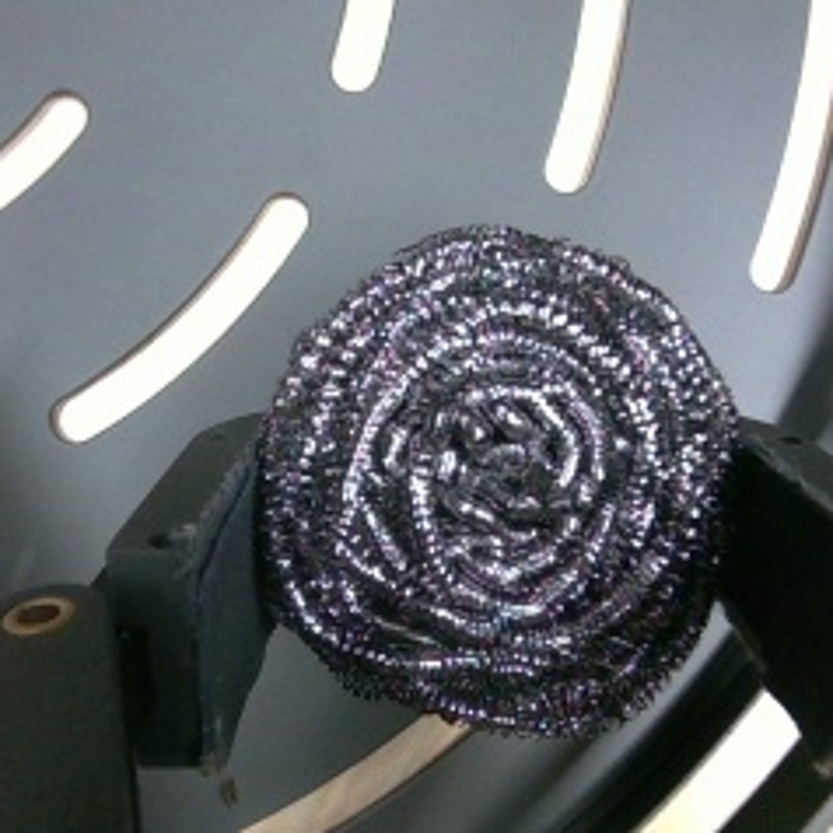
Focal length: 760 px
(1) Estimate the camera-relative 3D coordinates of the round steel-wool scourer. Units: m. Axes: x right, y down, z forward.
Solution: (0.008, 0.000, 0.083)
